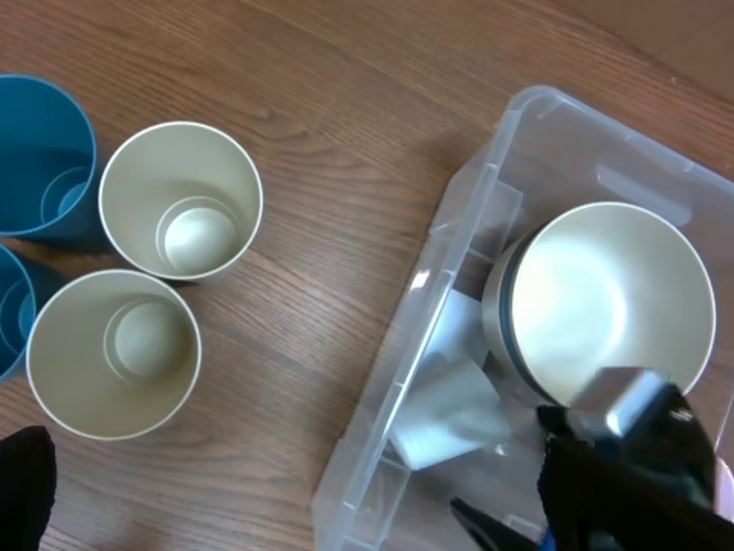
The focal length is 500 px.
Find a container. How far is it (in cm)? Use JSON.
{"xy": [565, 159], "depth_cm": 40.7}
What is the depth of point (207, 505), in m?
0.422
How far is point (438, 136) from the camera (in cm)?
48.0
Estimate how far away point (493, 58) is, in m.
0.495
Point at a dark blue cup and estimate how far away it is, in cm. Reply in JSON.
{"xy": [11, 144], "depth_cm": 33.1}
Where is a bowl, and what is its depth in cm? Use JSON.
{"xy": [598, 300], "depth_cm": 45.1}
